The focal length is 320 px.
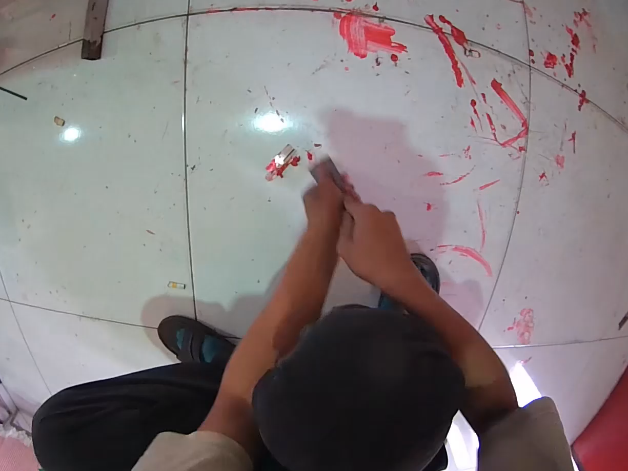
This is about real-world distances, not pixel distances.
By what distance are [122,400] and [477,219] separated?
0.630 m

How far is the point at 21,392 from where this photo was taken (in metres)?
0.781

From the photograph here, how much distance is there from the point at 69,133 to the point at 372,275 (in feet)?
1.892

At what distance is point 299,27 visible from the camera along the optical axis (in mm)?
414

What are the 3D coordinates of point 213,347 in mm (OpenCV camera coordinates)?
(-189, 215, 555)

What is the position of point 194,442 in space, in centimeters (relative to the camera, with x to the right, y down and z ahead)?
(-10.5, 19.1, 23.0)

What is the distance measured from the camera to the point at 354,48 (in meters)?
0.426

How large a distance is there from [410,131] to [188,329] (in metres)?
0.537

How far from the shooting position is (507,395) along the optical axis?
0.852ft

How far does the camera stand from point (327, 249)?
0.389 meters

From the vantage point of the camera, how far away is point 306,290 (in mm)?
369

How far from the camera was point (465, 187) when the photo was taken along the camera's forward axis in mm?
508

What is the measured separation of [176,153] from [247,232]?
0.591 ft

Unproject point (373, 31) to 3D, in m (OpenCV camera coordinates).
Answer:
(0.106, -0.325, 0.420)

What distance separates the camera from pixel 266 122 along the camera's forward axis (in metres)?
0.462

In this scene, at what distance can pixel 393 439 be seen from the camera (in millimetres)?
234

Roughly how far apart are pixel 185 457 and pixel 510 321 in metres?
0.703

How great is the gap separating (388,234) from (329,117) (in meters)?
0.222
